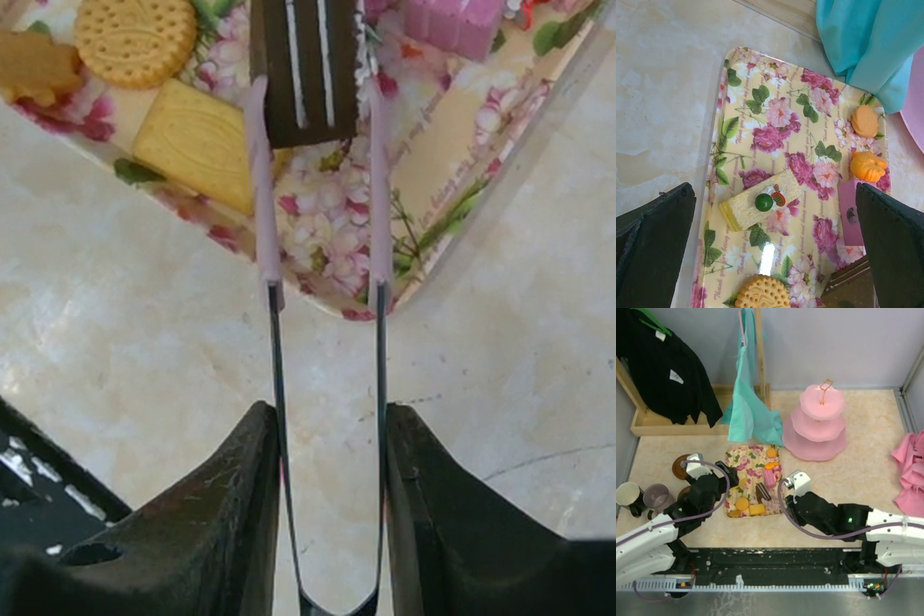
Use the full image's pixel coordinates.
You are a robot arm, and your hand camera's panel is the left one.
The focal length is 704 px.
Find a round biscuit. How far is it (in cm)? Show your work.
Location: (137, 26)
Edge pixels: (76, 12), (194, 43)
Apparent size = sqrt((194 - 76)^2 + (43 - 12)^2) = 122 px
Real size: about 5.0 cm
Distance from the camera = focal length * real size / apparent size = 704 * 5.0 / 122 = 28.9 cm
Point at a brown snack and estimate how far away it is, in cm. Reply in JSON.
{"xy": [304, 31], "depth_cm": 17.8}
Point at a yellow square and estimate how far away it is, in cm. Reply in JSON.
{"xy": [195, 140], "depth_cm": 26.8}
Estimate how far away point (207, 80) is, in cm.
27.8
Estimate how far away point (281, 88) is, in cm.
17.9
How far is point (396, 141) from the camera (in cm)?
27.0
